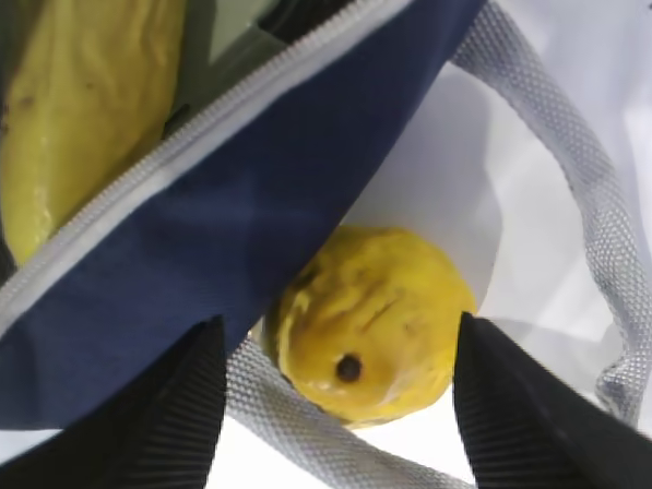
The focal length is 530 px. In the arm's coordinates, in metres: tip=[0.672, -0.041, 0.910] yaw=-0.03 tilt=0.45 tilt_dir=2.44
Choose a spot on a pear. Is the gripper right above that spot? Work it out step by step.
Pear: at (374, 317)
Going straight down, the gripper lands at: (359, 332)
Offset right in the image ≈ 0.002 m
Offset up in the image ≈ 0.002 m
Image right, in the arm's axes = (cos(yaw), sin(yaw)) = (cos(-0.03), sin(-0.03)) = (1.000, -0.030)
Image up, in the arm's axes = (-sin(yaw), cos(yaw)) = (0.030, 1.000)
Move = offset right · image right + offset up · image up = 0.002 · (1.000, -0.030) + 0.002 · (0.030, 1.000) = (0.002, 0.002) m
Target = tip + move = (0.672, -0.041) + (0.002, 0.002) = (0.674, -0.039) m
Distance to move = √(0.002² + 0.002²) = 0.003 m
Lined up (within 0.02 m)? 0.003 < 0.02, so yes
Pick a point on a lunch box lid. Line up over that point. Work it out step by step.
Lunch box lid: at (225, 39)
Going straight down, the gripper lands at: (359, 332)
Offset right in the image ≈ -0.048 m
Offset up in the image ≈ 0.079 m
Image right, in the arm's axes = (cos(yaw), sin(yaw)) = (cos(-0.03), sin(-0.03)) = (1.000, -0.030)
Image up, in the arm's axes = (-sin(yaw), cos(yaw)) = (0.030, 1.000)
Move = offset right · image right + offset up · image up = -0.048 · (1.000, -0.030) + 0.079 · (0.030, 1.000) = (-0.046, 0.080) m
Target = tip + move = (0.672, -0.041) + (-0.046, 0.080) = (0.626, 0.039) m
Distance to move = √((-0.046)² + 0.080²) = 0.092 m
Lined up already (within 0.02 m)? 0.092 ≥ 0.02, so no
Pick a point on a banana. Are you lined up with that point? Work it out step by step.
Banana: at (78, 120)
Going straight down, the gripper lands at: (359, 332)
Offset right in the image ≈ -0.066 m
Offset up in the image ≈ 0.052 m
Image right, in the arm's axes = (cos(yaw), sin(yaw)) = (cos(-0.03), sin(-0.03)) = (1.000, -0.030)
Image up, in the arm's axes = (-sin(yaw), cos(yaw)) = (0.030, 1.000)
Move = offset right · image right + offset up · image up = -0.066 · (1.000, -0.030) + 0.052 · (0.030, 1.000) = (-0.064, 0.054) m
Target = tip + move = (0.672, -0.041) + (-0.064, 0.054) = (0.608, 0.013) m
Distance to move = √((-0.064)² + 0.054²) = 0.084 m
Lined up (within 0.02 m)? 0.084 ≥ 0.02, so no
